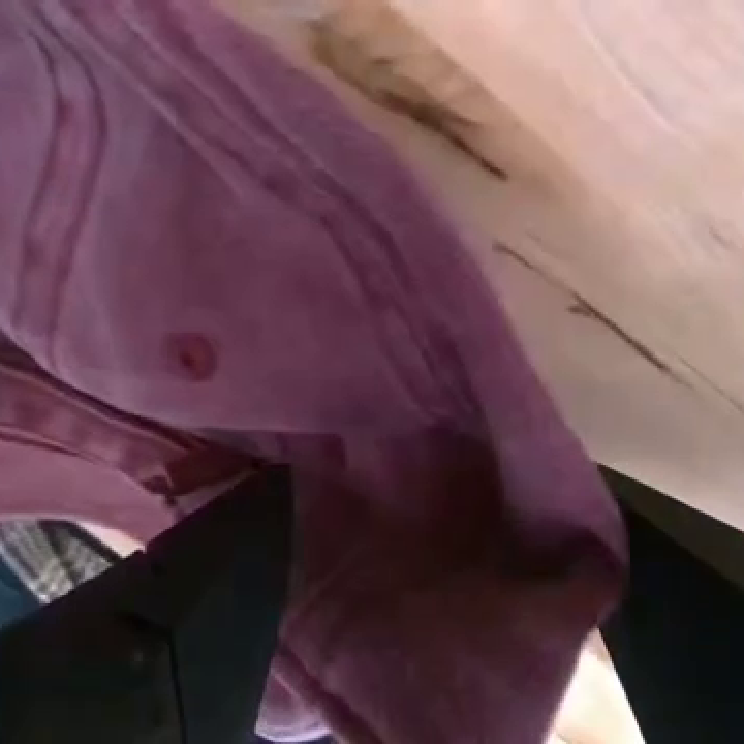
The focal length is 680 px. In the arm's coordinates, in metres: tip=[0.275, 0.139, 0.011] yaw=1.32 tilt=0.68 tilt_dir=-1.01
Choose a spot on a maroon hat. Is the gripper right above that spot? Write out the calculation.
Maroon hat: at (449, 559)
Spot straight below the gripper: (442, 488)
Offset right in the picture ≈ 0.005 m
Offset up in the picture ≈ -0.005 m
Picture right, in the arm's axes = (cos(yaw), sin(yaw)) = (cos(1.32), sin(1.32)) = (0.248, 0.969)
Picture up, in the arm's axes = (-sin(yaw), cos(yaw)) = (-0.969, 0.248)
Move = offset right · picture right + offset up · picture up = 0.005 · (0.248, 0.969) + (-0.005) · (-0.969, 0.248) = (0.006, 0.004) m
Target = tip + move = (0.275, 0.139) + (0.006, 0.004) = (0.281, 0.143) m
Distance to move = √(0.006² + 0.004²) = 0.007 m
Lined up (within 0.02 m)? 0.007 < 0.02, so yes
